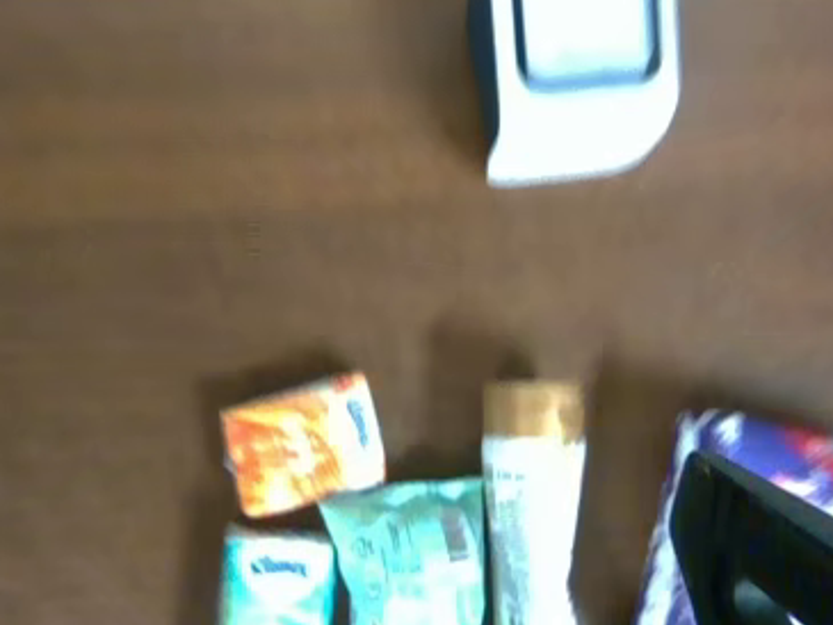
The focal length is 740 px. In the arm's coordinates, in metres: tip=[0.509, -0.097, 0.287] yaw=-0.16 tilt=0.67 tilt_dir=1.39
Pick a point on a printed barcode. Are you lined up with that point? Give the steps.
Printed barcode: pixel (455, 532)
Spot straight below the gripper: (301, 424)
Gap right in the image ~ 0.073 m
Gap up in the image ~ -0.049 m
Image right, in the arm's axes = (cos(yaw), sin(yaw)) = (cos(-0.16), sin(-0.16)) = (0.987, -0.159)
Image up, in the arm's axes = (-sin(yaw), cos(yaw)) = (0.159, 0.987)
Move = gap right * image right + gap up * image up = 0.073 * (0.987, -0.159) + (-0.049) * (0.159, 0.987) = (0.064, -0.060) m
New position = tip + move = (0.509, -0.097) + (0.064, -0.060) = (0.573, -0.157) m
Distance to move = sqrt(0.064**2 + (-0.060)**2) = 0.088 m
Lined up (within 0.02 m)? 0.088 >= 0.02, so no
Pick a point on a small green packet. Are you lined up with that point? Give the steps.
Small green packet: pixel (405, 528)
Spot straight below the gripper: (301, 424)
Gap right in the image ~ 0.049 m
Gap up in the image ~ -0.047 m
Image right, in the arm's axes = (cos(yaw), sin(yaw)) = (cos(-0.16), sin(-0.16)) = (0.987, -0.159)
Image up, in the arm's axes = (-sin(yaw), cos(yaw)) = (0.159, 0.987)
Move = gap right * image right + gap up * image up = 0.049 * (0.987, -0.159) + (-0.047) * (0.159, 0.987) = (0.041, -0.054) m
New position = tip + move = (0.509, -0.097) + (0.041, -0.054) = (0.550, -0.151) m
Distance to move = sqrt(0.041**2 + (-0.054)**2) = 0.068 m
Lined up (within 0.02 m)? 0.068 >= 0.02, so no
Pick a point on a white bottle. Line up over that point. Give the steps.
White bottle: pixel (530, 407)
Spot straight below the gripper: (301, 424)
Gap right in the image ~ 0.108 m
Gap up in the image ~ 0.009 m
Image right, in the arm's axes = (cos(yaw), sin(yaw)) = (cos(-0.16), sin(-0.16)) = (0.987, -0.159)
Image up, in the arm's axes = (-sin(yaw), cos(yaw)) = (0.159, 0.987)
Move = gap right * image right + gap up * image up = 0.108 * (0.987, -0.159) + 0.009 * (0.159, 0.987) = (0.108, -0.008) m
New position = tip + move = (0.509, -0.097) + (0.108, -0.008) = (0.617, -0.105) m
Distance to move = sqrt(0.108**2 + (-0.008)**2) = 0.108 m
Lined up before moving (within 0.02 m)? 0.108 >= 0.02, so no
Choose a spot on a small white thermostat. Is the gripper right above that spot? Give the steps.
Small white thermostat: pixel (571, 3)
Spot straight below the gripper: (301, 424)
Gap right in the image ~ 0.131 m
Gap up in the image ~ 0.204 m
Image right, in the arm's axes = (cos(yaw), sin(yaw)) = (cos(-0.16), sin(-0.16)) = (0.987, -0.159)
Image up, in the arm's axes = (-sin(yaw), cos(yaw)) = (0.159, 0.987)
Move = gap right * image right + gap up * image up = 0.131 * (0.987, -0.159) + 0.204 * (0.159, 0.987) = (0.162, 0.181) m
New position = tip + move = (0.509, -0.097) + (0.162, 0.181) = (0.671, 0.084) m
Distance to move = sqrt(0.162**2 + 0.181**2) = 0.243 m
Lined up (within 0.02 m)? 0.243 >= 0.02, so no
